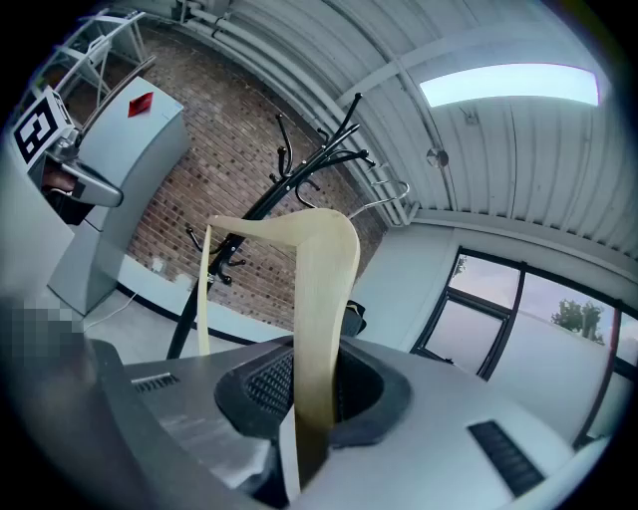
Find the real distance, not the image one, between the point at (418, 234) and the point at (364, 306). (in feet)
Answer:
~4.5 feet
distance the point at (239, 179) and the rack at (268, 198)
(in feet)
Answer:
~3.7 feet
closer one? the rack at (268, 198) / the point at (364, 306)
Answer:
the rack at (268, 198)
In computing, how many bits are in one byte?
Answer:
Eight bits
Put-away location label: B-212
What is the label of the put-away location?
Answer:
B-212
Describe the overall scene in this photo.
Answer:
A tilted fisheye view shows an indoor room with a brick wall, a pale ribbed ceiling and dark-framed windows. A light wooden hanger stands out in the foreground, with a black coat stand behind it. A grey-white cabinet with a small red item on top is at the left.
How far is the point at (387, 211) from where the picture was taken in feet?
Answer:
~6.8 feet
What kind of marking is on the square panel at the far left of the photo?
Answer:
It has a blocky black-and-white pattern, like a fiducial marker.
